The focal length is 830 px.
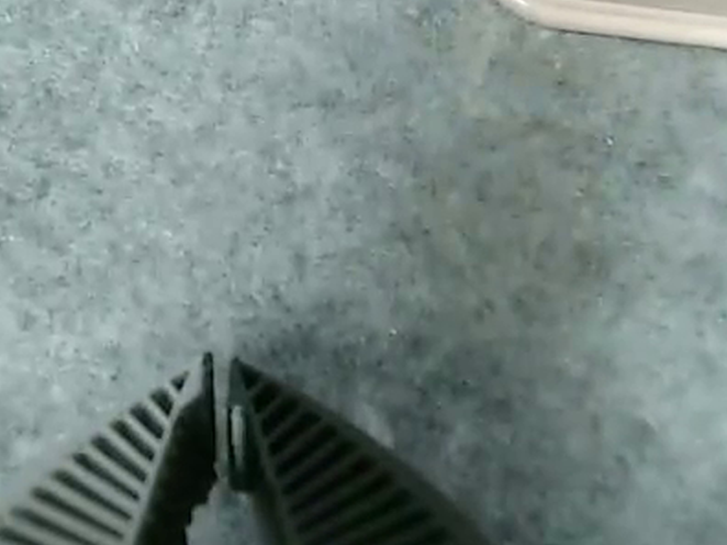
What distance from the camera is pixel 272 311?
0.163 meters

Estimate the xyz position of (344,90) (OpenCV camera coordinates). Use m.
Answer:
(-0.004, -0.037, 0.169)

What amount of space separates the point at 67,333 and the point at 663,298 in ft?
0.386

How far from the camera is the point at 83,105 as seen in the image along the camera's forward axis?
0.512ft

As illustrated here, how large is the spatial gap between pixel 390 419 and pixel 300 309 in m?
0.027

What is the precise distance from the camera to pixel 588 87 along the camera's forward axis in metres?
0.180

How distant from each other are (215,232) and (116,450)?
59mm

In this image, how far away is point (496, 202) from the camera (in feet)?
0.569

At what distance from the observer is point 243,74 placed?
0.164m

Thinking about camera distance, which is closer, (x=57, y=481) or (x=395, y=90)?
(x=57, y=481)

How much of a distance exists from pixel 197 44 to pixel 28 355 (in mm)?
69

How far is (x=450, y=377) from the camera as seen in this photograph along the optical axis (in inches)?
6.68

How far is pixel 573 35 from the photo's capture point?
0.598 feet

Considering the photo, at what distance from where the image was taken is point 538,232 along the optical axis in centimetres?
17.5

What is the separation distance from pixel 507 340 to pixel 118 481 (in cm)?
9.0

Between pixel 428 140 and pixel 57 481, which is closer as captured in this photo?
pixel 57 481

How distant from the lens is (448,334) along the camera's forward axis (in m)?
0.171

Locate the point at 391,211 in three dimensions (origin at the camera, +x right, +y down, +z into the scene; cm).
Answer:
(0.6, -1.2, 16.9)

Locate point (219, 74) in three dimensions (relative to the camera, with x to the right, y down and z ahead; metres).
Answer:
(-0.029, -0.040, 0.163)

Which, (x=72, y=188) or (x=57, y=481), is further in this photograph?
(x=72, y=188)

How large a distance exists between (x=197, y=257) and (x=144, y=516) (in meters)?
0.068
